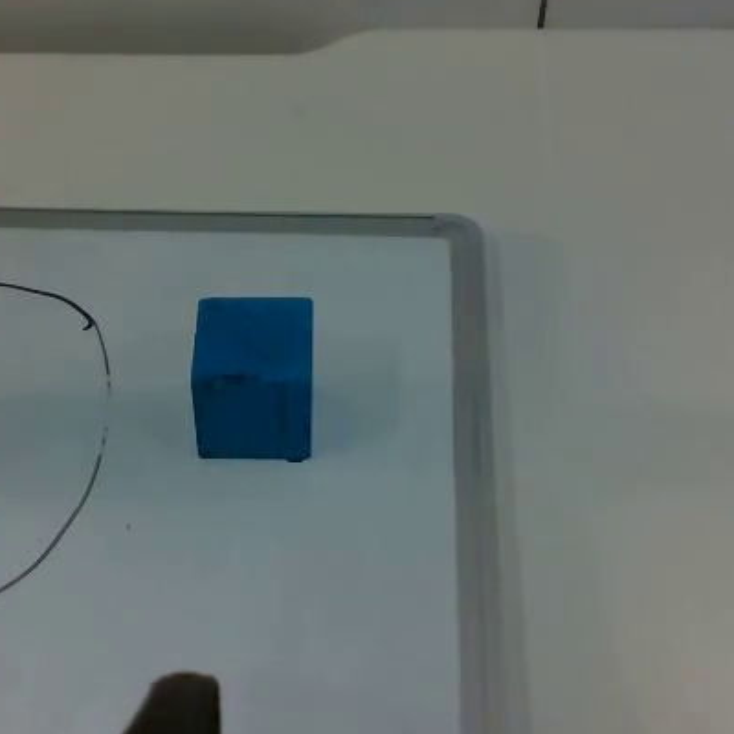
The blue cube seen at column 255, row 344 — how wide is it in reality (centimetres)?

4.8 cm

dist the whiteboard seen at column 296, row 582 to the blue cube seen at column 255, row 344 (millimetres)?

99 mm

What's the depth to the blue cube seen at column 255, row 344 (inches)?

18.1 in

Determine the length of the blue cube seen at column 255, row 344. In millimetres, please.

68 mm

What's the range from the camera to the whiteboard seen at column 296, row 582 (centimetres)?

44.3 cm

